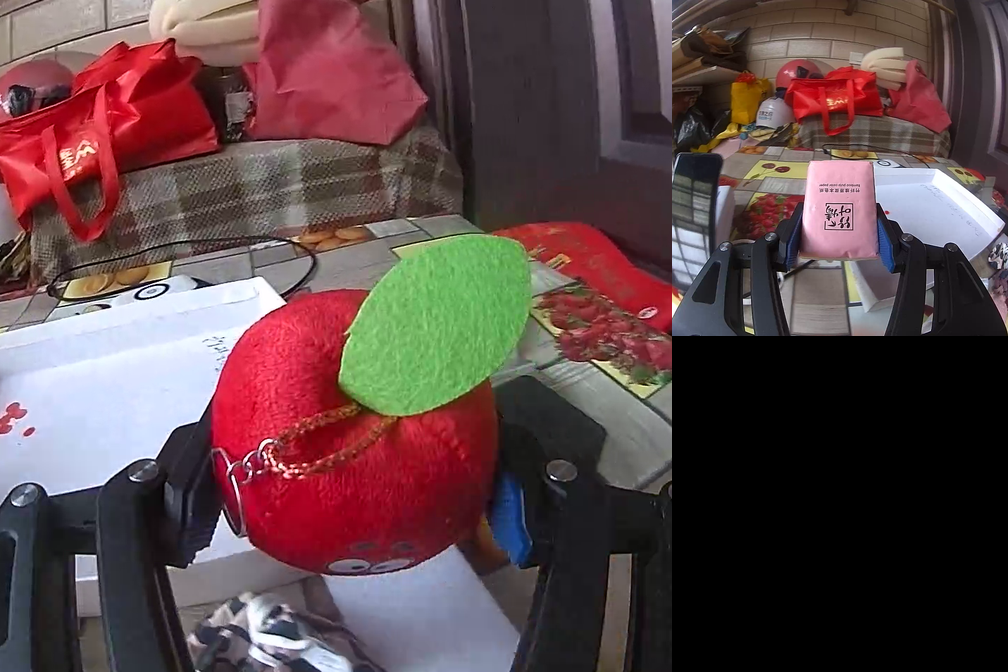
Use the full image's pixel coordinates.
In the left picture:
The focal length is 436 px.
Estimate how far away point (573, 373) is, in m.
0.256
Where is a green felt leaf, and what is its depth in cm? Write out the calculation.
Position in the image: (435, 325)
Edges: (372, 410), (506, 237)
Apparent size = √((506 − 372)² + (410 − 237)²) = 219 px
True size ≈ 3.9 cm
Distance = focal length × true size / apparent size = 436 × 3.9 / 219 = 7.8 cm
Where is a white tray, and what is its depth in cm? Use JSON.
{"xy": [76, 402], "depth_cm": 26.1}
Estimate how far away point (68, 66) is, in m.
0.669
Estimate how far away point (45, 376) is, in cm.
29.0
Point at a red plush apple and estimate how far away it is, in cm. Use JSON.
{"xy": [358, 430], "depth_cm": 7.5}
